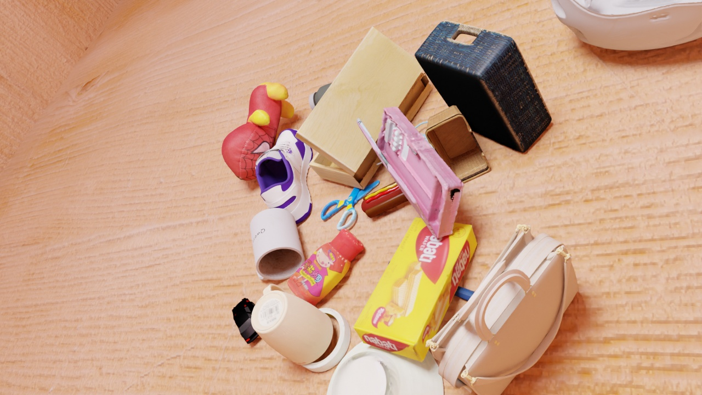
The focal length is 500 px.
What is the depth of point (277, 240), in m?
0.855
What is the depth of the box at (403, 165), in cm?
74.5
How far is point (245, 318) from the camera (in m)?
0.840
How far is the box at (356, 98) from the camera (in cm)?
91.7
